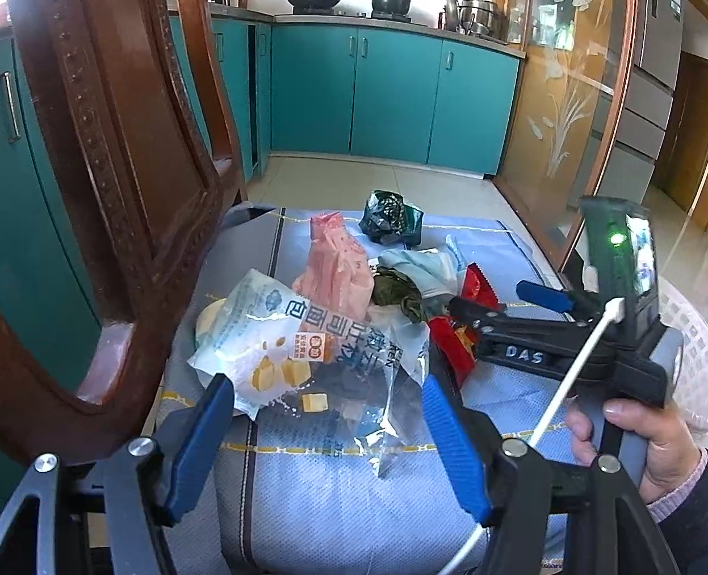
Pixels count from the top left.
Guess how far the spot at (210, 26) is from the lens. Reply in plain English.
From where the picture was taken, the spot at (210, 26) is about 297 millimetres away.

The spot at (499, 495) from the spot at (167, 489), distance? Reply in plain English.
A straight line from the spot at (499, 495) to the spot at (167, 489) would be 77 millimetres long.

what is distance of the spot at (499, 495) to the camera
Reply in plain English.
By my estimate, the spot at (499, 495) is 66 millimetres from the camera.

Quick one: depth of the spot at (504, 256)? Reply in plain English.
The depth of the spot at (504, 256) is 439 millimetres.

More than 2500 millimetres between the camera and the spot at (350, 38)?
No.

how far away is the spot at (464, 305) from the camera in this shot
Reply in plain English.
The spot at (464, 305) appears at a camera distance of 243 millimetres.

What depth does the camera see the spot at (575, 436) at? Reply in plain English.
The camera sees the spot at (575, 436) at a depth of 191 millimetres.

